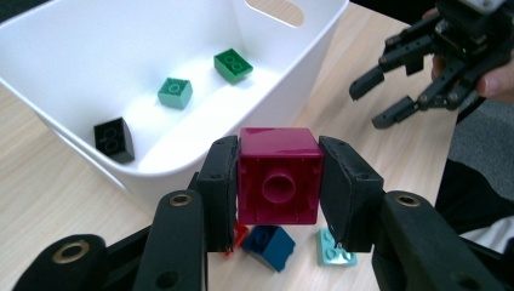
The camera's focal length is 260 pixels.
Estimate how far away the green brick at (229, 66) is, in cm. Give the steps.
Real size ≈ 3.7 cm
Opposite edges: (221, 75), (240, 56)
Apparent size = √((240 − 221)² + (75 − 56)²) = 27 px
Depth = focal length × real size / apparent size = 260 × 3.7 / 27 = 35.6 cm
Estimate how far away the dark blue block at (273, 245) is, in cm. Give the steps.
Real size ≈ 3.9 cm
Opposite edges: (252, 231), (288, 255)
Apparent size = √((288 − 252)² + (255 − 231)²) = 43 px
Depth = focal length × real size / apparent size = 260 × 3.9 / 43 = 23.6 cm
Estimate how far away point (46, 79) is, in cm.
21.5
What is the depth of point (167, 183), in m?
0.14
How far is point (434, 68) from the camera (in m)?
0.28
